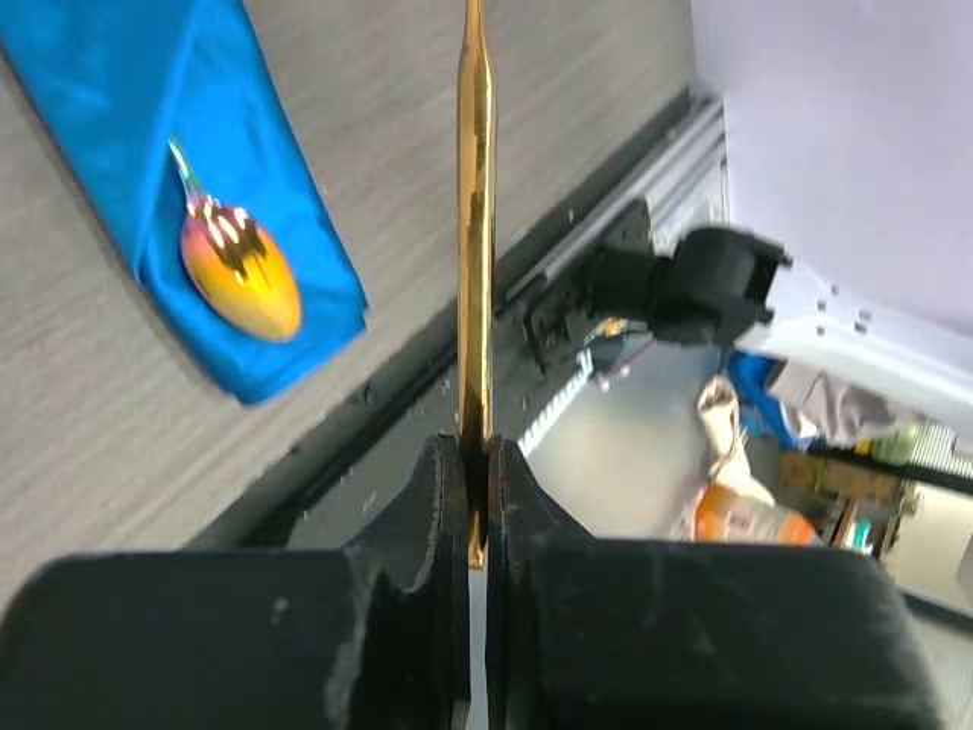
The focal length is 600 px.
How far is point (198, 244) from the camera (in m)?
0.252
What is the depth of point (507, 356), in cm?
46.1
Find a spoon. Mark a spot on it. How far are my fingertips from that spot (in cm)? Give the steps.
Where the fingertips would meet: pixel (474, 441), depth ≈ 14.9 cm
Spoon: pixel (234, 262), depth ≈ 25.6 cm
Ahead = object depth - fingertip depth = 25.6 - 14.9 = 10.7 cm
Right of the fingertips ≈ -10.6 cm
Down from the fingertips ≈ -6.4 cm
Straight-line distance = √(ahead² + right² + down²) = √(10.7² + (-10.6)² + (-6.4)²) = 16.4 cm
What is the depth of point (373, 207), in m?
0.340
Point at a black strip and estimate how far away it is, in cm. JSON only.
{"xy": [301, 478], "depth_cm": 35.7}
